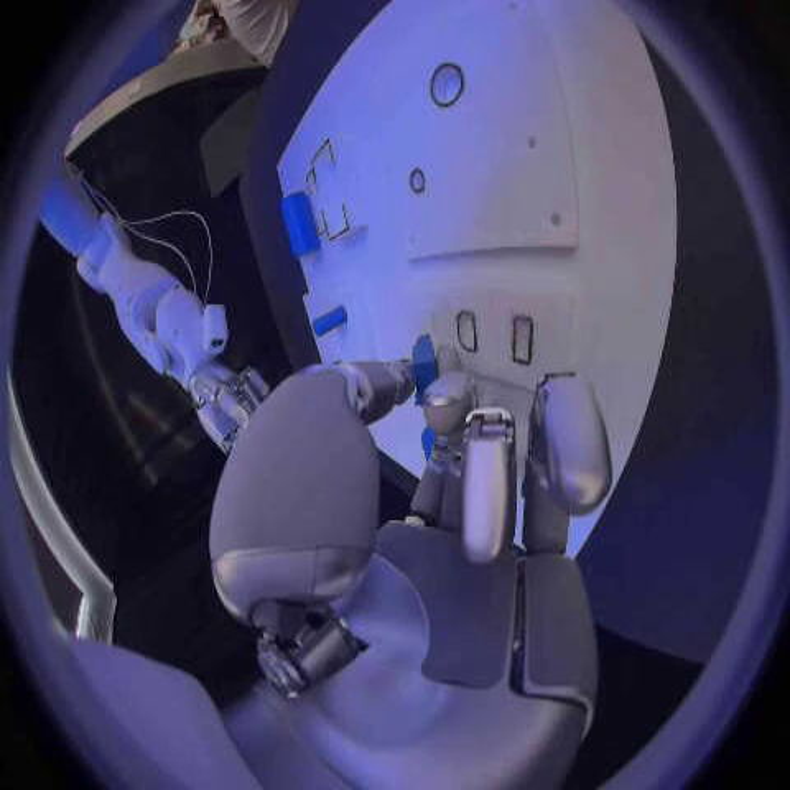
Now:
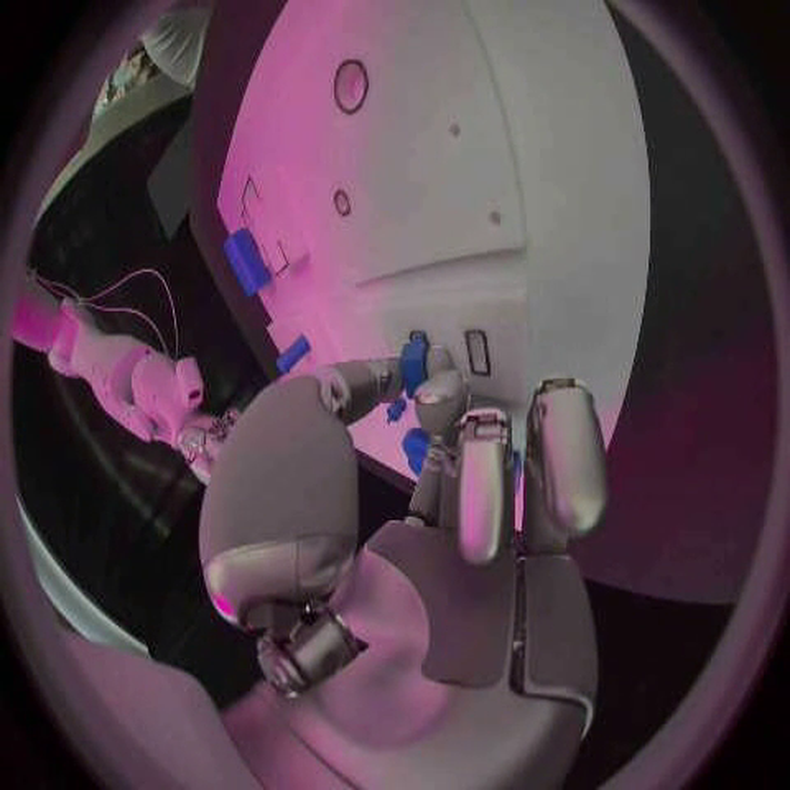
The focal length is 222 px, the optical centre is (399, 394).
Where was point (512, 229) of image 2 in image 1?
[569, 231]
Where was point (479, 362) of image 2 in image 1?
[521, 350]
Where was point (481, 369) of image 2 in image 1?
[522, 357]
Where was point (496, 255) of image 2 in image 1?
[550, 252]
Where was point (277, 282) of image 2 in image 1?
[326, 249]
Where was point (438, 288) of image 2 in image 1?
[494, 274]
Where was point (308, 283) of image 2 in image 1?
[361, 254]
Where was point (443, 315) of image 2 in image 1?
[495, 299]
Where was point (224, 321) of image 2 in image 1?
[256, 286]
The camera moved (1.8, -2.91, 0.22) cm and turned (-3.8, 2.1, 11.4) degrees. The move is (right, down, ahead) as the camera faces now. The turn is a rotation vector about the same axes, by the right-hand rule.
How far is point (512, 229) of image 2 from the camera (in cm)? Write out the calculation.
In image 1: (569, 231)
Lens distortion: too large to triangulate
Depth by eye ≈ 7.2 cm
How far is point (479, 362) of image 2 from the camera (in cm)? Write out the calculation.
In image 1: (521, 350)
Lens distortion: too large to triangulate
Depth by eye ≈ 12.1 cm
